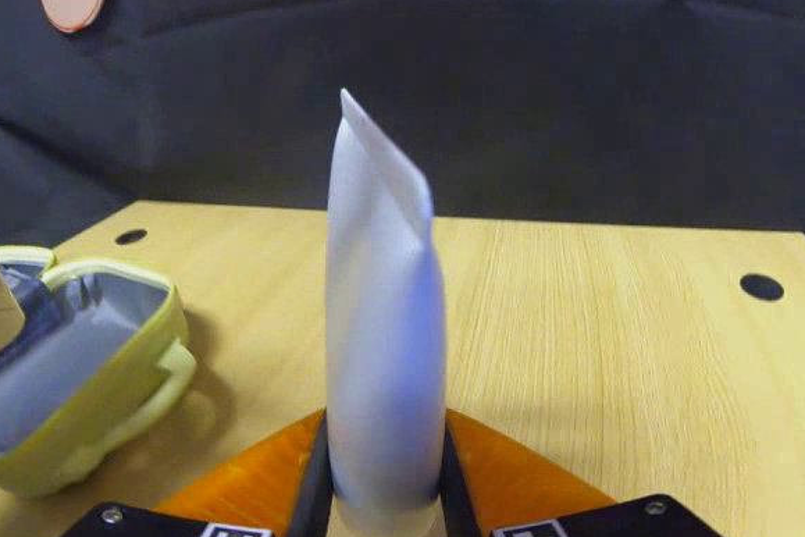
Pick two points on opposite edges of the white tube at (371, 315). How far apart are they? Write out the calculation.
Physical size ≈ 2.8 cm
Edge pixels: (326, 315), (444, 315)
Apparent size = 444 - 326 = 118 px
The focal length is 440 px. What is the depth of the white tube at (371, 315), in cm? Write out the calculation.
Distance from the camera = focal length * physical size / apparent size = 440 * 2.8 / 118 = 10.4 cm
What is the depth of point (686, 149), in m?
0.37
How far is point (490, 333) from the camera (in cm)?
34.2
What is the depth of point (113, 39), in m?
0.49
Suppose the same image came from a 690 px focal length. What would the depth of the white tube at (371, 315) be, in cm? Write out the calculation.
Distance from the camera = focal length * physical size / apparent size = 690 * 2.8 / 118 = 16.4 cm
